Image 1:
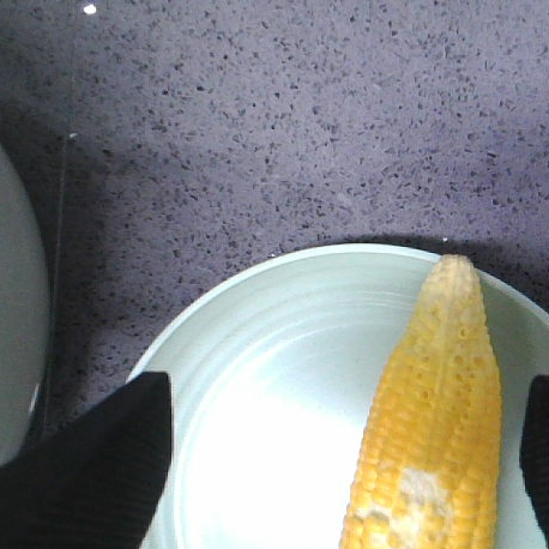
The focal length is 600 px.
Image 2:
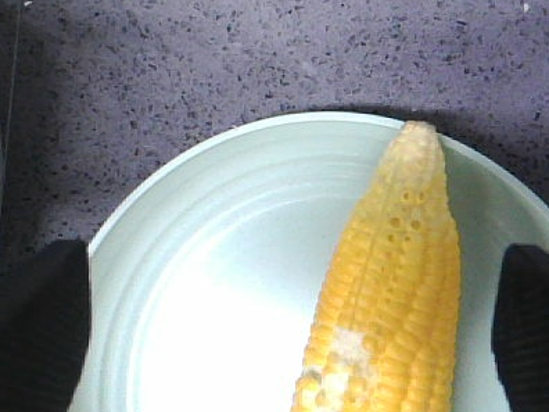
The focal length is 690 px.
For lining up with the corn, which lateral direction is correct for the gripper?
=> right
